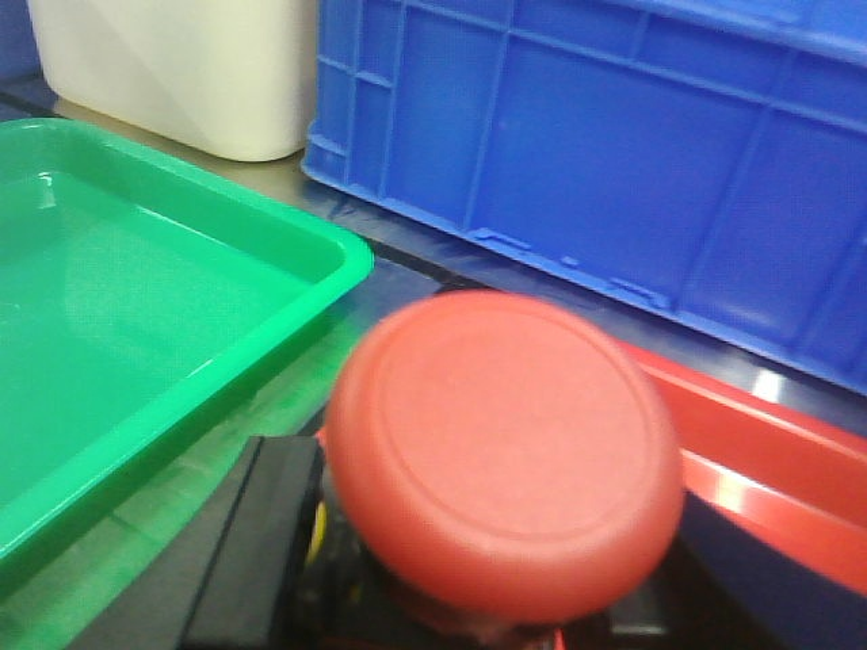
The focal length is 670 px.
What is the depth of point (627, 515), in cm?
6.8
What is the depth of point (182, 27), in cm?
42.9
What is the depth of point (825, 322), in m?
0.338
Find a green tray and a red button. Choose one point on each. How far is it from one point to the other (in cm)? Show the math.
Green tray: pixel (155, 276), depth: about 35.1 cm
Red button: pixel (504, 457), depth: about 7.2 cm
Difference in the image plane: about 15.7 cm
Depth difference = 35.1 - 7.2 = 27.9 cm
Straight-line distance = sqrt(difference in the image plane^2 + depth difference^2) = sqrt(15.7^2 + 27.9^2) = 32.0 cm
